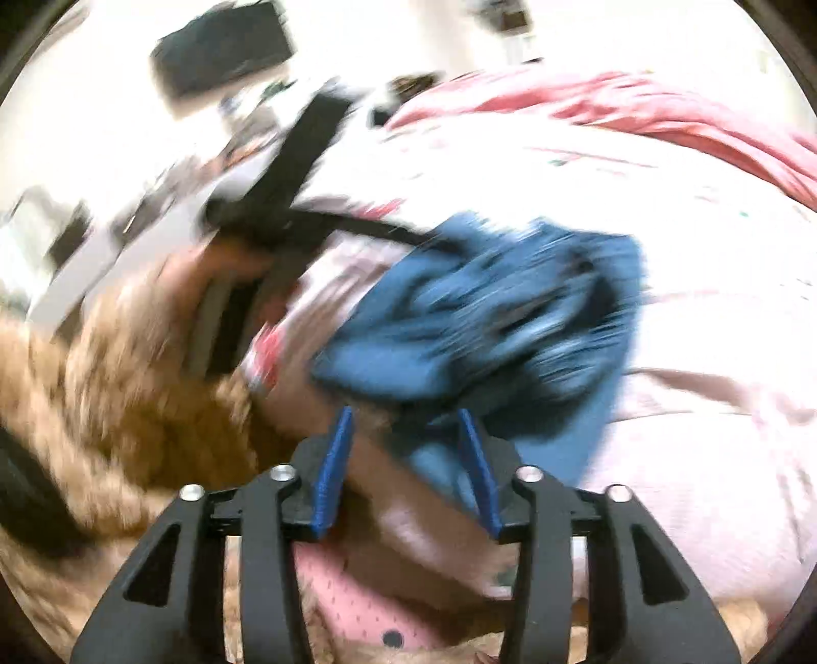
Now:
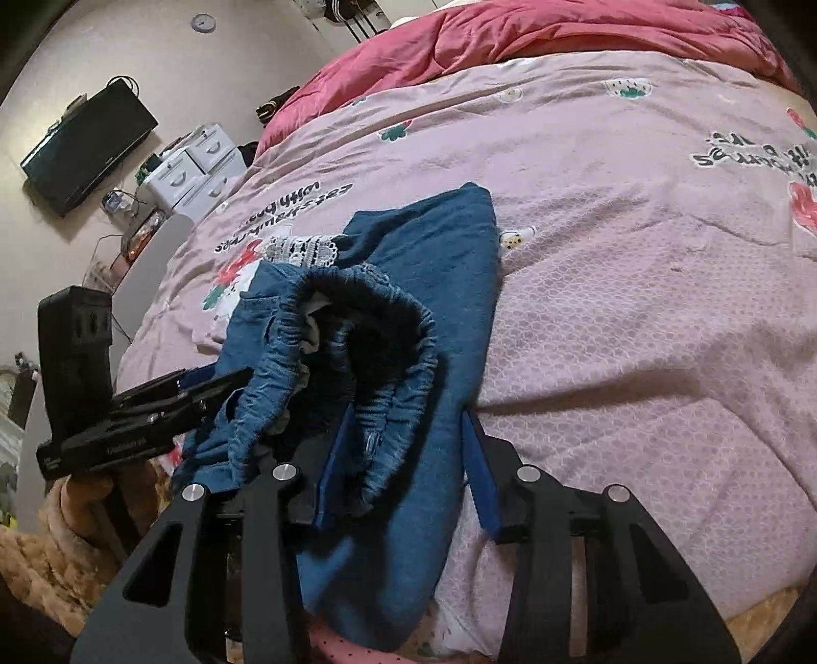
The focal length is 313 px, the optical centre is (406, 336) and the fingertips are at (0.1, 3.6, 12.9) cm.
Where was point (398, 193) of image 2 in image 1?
[565, 213]
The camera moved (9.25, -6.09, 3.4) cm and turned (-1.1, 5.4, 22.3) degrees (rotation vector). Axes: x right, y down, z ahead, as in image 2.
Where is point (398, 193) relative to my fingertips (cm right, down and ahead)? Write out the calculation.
Same point in image 1: (565, 213)
Lens distortion: too large to triangulate
Depth by eye ≈ 25.5 cm
Right of the camera ≈ -0.7 cm
Down from the camera ≈ -12.5 cm
Offset = (right, down, depth) - fingertips = (-0.7, -12.5, 25.5) - (0.1, 3.6, 12.9) = (-0.8, -16.1, 12.6) cm
Would the fingertips close on that exact spot? no
